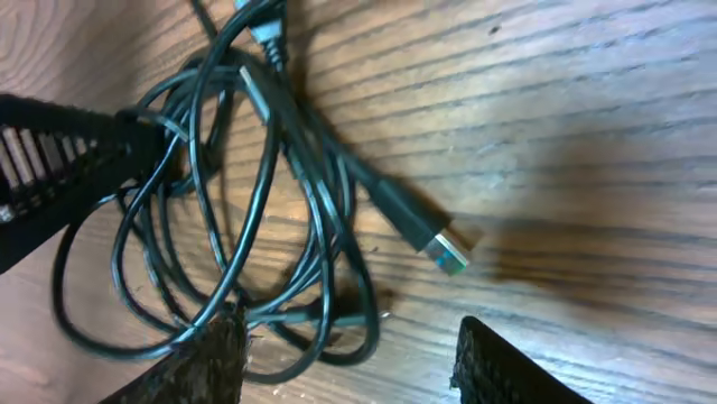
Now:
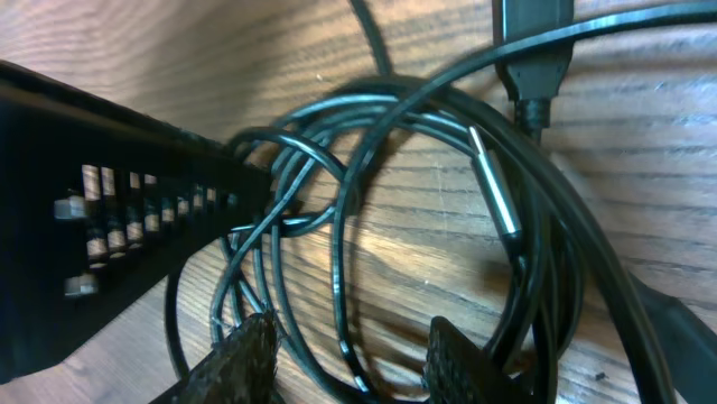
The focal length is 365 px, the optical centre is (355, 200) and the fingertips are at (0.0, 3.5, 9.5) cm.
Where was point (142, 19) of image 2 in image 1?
[44, 54]
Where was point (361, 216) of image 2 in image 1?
[220, 176]
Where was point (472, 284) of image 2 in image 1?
[293, 207]
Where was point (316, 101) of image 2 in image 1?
[166, 81]
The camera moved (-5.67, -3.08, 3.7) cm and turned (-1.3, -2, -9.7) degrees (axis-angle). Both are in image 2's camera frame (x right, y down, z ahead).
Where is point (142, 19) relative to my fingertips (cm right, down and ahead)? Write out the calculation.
Match in image 1: (44, 54)
Lens distortion: small
With the camera's turn undone = (44, 54) rotated by (1.3, 2, 9.7) degrees = (91, 0)
Parallax in x = 91 - 142 = -51 px
Pixels from centre = 91 - 355 = -264 px
Depth = (focal length · move right - pixels from centre · move ahead) / parallax = (365 · (-5.67) - (-264) · 3.7) / (-51) = (-2069.55 - (-976.8)) / (-51) = -1092.75 / (-51) = 21.4 cm
Right of the camera = (x - centre x) · depth / focal length = (142 - 355) · 21.4 / 365 = -12.5 cm
Down from the camera = (y - centre y) · depth / focal length = (19 - 200) · 21.4 / 365 = -10.6 cm
From the fingertips = (right, down, depth) - fingertips = (-12.5, -10.6, 21.4) - (0.0, 3.5, 9.5) = (-12.5, -14.1, 11.9) cm
Between the fingers? no
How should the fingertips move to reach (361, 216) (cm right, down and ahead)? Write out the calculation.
Match in image 1: (220, 176)
Lens distortion: small
With the camera's turn undone = (220, 176) rotated by (1.3, 2, 9.7) degrees = (241, 147)
Parallax in x = 241 - 361 = -120 px
Pixels from centre = 241 - 355 = -114 px
Depth = (focal length · move right - pixels from centre · move ahead) / parallax = (365 · (-5.67) - (-114) · 3.7) / (-120) = (-2069.55 - (-421.8)) / (-120) = -1647.75 / (-120) = 13.7 cm
Right of the camera = (x - centre x) · depth / focal length = (361 - 355) · 13.7 / 365 = 0.2 cm
Down from the camera = (y - centre y) · depth / focal length = (216 - 200) · 13.7 / 365 = 0.6 cm
From the fingertips = (right, down, depth) - fingertips = (0.2, 0.6, 13.7) - (0.0, 3.5, 9.5) = (0.2, -2.9, 4.2) cm
Between the fingers? no
